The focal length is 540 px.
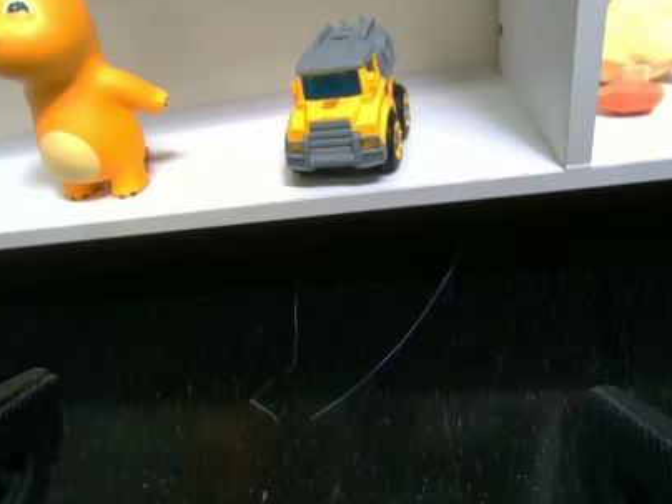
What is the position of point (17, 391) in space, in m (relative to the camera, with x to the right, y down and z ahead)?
(-0.052, 0.023, 0.084)

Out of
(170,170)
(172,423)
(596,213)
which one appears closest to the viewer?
(172,423)

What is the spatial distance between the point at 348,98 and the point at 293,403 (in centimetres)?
16.8

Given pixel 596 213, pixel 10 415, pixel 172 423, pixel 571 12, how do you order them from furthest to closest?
pixel 596 213, pixel 172 423, pixel 571 12, pixel 10 415

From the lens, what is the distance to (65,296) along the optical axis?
41.9cm

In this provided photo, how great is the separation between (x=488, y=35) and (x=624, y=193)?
16.0 centimetres

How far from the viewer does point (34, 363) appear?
357 millimetres

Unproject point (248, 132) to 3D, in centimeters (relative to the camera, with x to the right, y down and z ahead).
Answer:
(-6.6, -9.0, 40.1)

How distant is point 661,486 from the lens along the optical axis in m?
0.079

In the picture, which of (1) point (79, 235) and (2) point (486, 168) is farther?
(1) point (79, 235)

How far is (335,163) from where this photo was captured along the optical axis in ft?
0.947

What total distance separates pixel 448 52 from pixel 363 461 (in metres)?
0.330

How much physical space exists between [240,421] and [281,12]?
318 mm

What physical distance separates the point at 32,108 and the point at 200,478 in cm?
23.3

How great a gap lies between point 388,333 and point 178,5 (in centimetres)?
31.3

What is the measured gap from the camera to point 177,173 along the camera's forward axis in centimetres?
35.9

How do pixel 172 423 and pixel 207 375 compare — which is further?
pixel 207 375

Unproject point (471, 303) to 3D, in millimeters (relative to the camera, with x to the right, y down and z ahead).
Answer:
(84, 32, 345)

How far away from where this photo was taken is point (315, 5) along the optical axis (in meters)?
0.426

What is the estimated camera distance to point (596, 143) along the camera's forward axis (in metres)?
0.299

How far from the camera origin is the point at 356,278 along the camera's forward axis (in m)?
0.383

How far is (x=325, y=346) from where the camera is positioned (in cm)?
33.1
